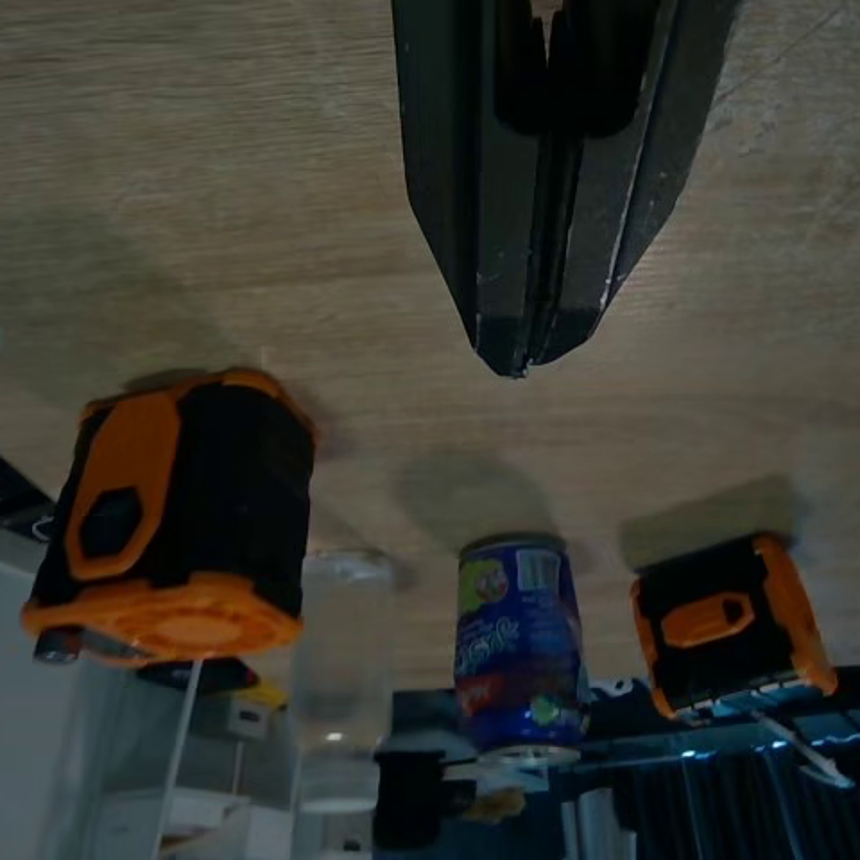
Q1. How wide must the gripper open to fit around the soda can near (520,670)?
[A] 4.8 inches
[B] 2.4 inches
A1. B

Q2. Give an estimate of the overall length of the soda can near (520,670).
[A] 4.2 inches
[B] 11.7 inches
[C] 8.3 inches
[D] 5.9 inches
A2. A

Q3. For this image, determine the depth of the soda can near (520,670).
[A] 13.0 inches
[B] 3.4 inches
[C] 6.7 inches
A3. A

